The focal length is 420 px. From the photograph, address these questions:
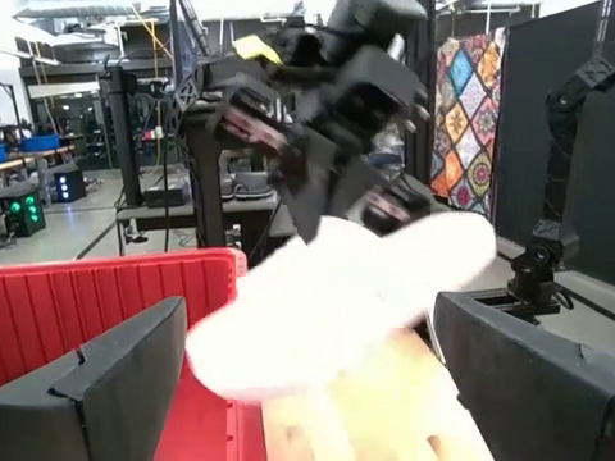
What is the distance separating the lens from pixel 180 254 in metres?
0.589

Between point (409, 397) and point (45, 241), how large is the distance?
4264 mm

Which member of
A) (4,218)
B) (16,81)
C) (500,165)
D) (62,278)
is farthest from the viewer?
(16,81)

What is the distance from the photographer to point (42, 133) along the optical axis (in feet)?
16.347

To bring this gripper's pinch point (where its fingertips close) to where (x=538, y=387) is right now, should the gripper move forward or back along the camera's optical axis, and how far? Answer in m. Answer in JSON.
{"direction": "back", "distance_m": 0.036}

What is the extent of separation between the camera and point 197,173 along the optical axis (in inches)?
25.12

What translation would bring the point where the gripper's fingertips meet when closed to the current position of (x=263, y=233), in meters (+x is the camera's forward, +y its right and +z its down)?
(1.072, -0.129, -0.011)

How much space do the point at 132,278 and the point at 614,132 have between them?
9.724 feet

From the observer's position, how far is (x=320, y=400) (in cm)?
58.9

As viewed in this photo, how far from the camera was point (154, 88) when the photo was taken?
4.173 feet

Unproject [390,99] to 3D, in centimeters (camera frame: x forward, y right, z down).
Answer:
(29.5, 5.7, -9.1)

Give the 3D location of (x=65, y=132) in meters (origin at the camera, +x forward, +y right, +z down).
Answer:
(5.127, -3.148, -1.280)

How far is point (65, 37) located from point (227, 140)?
19.487 ft

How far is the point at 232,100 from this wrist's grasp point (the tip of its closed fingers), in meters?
0.221

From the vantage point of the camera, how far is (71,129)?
5.152 m

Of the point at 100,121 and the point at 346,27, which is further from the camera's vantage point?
the point at 100,121

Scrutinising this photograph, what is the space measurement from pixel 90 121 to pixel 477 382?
19.969 ft

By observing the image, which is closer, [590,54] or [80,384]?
[80,384]

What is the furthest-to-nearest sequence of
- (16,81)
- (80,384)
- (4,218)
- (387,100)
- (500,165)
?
(16,81) → (4,218) → (500,165) → (387,100) → (80,384)

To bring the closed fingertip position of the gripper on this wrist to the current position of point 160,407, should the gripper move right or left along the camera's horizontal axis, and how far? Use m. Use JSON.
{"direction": "left", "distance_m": 0.031}

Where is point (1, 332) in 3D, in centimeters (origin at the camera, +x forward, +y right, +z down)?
(56.4, -44.8, 15.0)

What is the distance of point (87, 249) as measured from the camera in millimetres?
3641

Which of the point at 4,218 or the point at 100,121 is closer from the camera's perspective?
the point at 4,218

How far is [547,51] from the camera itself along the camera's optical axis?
2.871 m

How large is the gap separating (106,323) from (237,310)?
45.1 cm

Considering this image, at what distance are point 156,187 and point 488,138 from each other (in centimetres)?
297.9

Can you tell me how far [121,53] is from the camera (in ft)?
16.828
